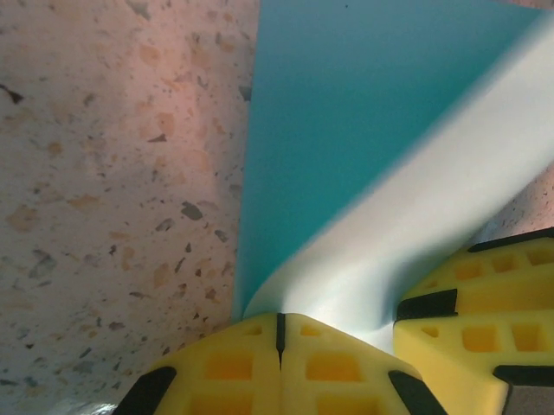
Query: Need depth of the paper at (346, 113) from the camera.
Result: 8.4 cm.
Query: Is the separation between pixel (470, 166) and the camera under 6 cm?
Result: No.
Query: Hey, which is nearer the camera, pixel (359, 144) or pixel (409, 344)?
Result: Pixel (359, 144).
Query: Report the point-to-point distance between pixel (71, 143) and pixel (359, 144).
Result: 6.6 cm.
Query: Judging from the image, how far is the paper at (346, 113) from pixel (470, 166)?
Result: 7.1 cm.
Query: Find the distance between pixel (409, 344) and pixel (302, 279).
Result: 4.9 cm.
